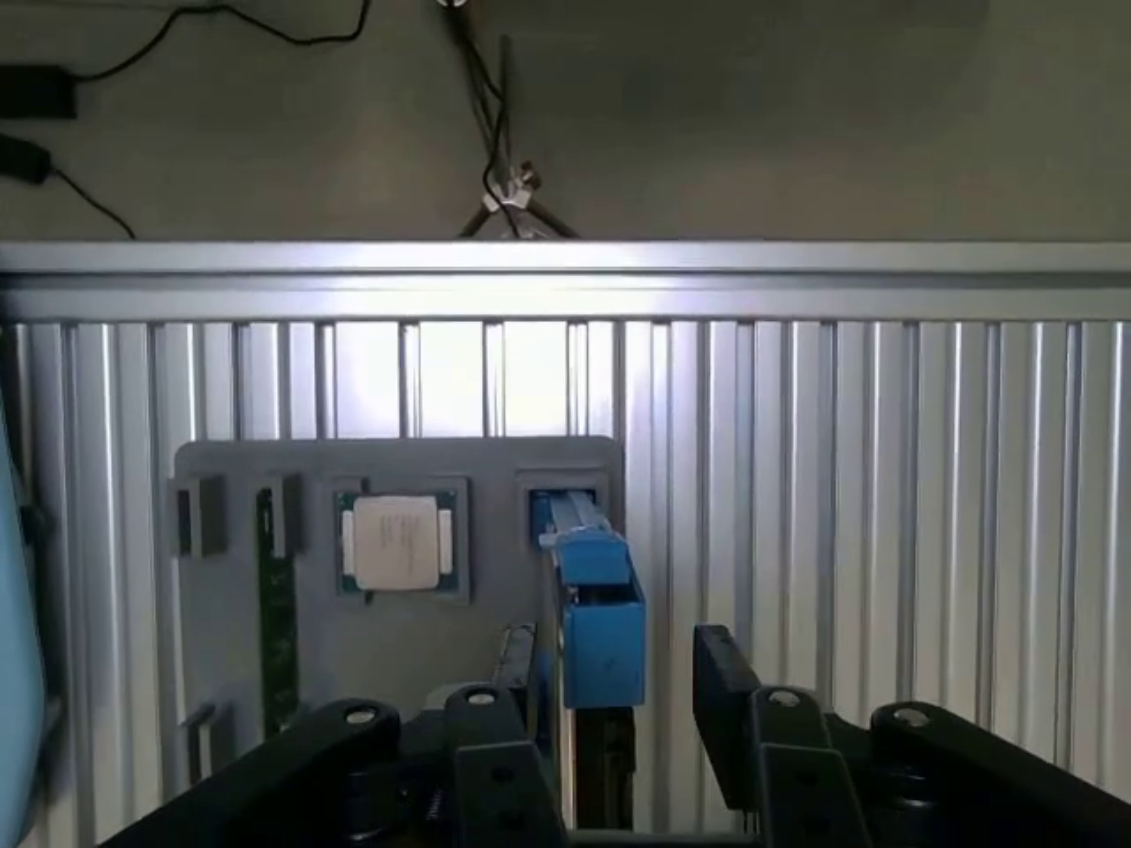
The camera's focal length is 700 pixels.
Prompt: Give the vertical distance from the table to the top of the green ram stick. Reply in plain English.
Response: It reaches 2.8 centimeters.

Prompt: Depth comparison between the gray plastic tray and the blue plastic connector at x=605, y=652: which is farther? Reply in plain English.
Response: The gray plastic tray lies farther out.

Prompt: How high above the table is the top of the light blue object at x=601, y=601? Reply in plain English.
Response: It reaches 16.4 centimeters.

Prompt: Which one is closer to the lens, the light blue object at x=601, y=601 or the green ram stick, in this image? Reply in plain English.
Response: Looks like the light blue object.

